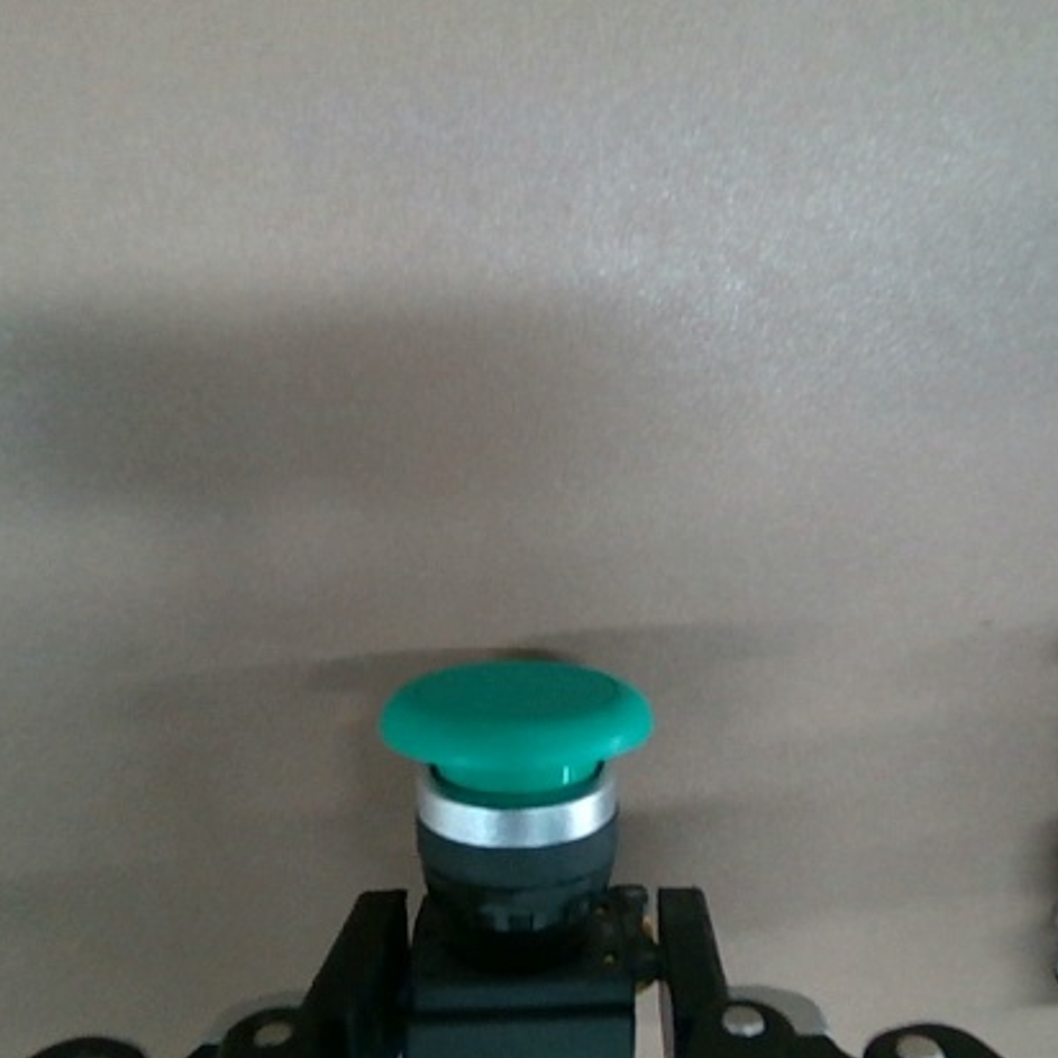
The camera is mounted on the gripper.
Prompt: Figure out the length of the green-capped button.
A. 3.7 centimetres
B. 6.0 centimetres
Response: A

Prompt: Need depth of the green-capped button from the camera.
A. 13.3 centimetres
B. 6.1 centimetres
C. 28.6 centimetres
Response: A

